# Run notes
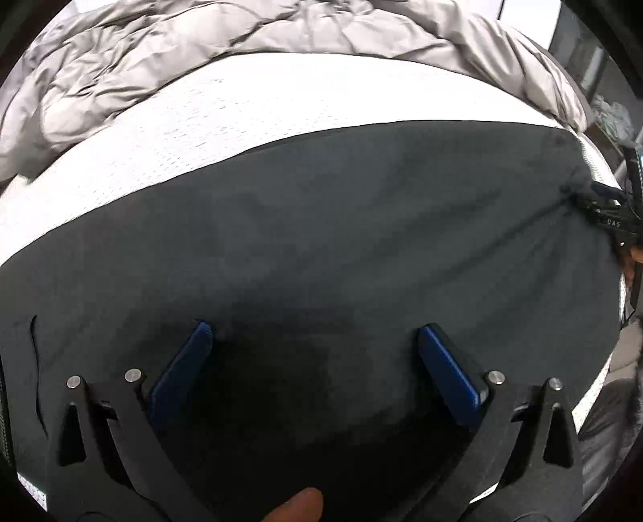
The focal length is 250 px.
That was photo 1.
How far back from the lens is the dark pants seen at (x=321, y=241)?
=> About 13.7 cm.
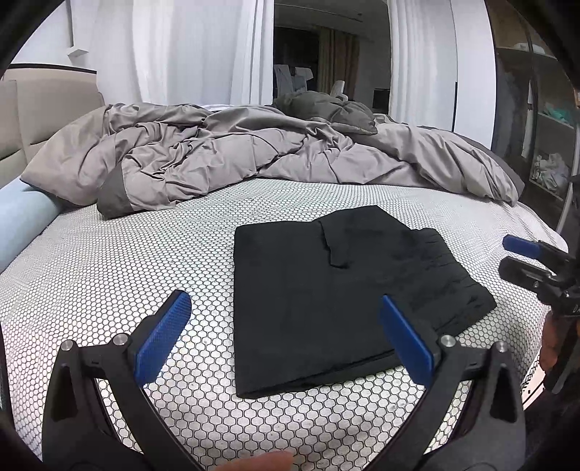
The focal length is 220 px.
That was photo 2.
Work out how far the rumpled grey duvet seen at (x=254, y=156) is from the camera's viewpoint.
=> It's about 68.1 cm away.
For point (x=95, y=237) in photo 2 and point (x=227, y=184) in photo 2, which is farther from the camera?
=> Point (x=227, y=184) in photo 2 is further.
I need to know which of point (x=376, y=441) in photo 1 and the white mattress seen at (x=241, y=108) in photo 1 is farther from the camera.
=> Probably the white mattress seen at (x=241, y=108) in photo 1.
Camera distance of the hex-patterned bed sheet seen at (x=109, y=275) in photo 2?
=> Roughly 29.1 cm.
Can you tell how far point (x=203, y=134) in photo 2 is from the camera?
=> 75.5 cm from the camera.
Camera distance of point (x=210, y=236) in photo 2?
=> About 41.4 cm.
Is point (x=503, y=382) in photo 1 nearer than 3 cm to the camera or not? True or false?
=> False
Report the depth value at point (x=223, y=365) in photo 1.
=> The depth is 10.7 cm.
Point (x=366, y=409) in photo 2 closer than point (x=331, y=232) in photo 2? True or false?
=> True
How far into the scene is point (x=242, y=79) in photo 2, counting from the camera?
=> It's roughly 142.0 cm from the lens.
